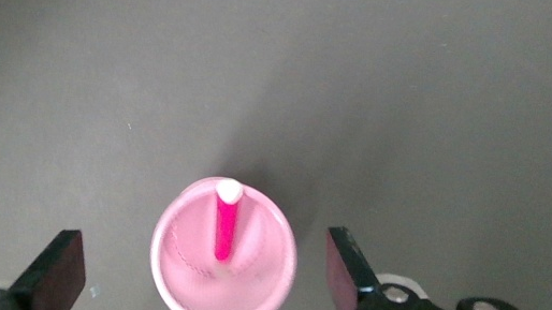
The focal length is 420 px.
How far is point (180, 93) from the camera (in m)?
0.367
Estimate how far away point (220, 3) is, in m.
0.379
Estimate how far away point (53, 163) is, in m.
0.353
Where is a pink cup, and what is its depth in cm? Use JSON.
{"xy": [220, 297], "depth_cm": 28.8}
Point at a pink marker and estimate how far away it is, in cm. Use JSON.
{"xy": [230, 190], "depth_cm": 24.8}
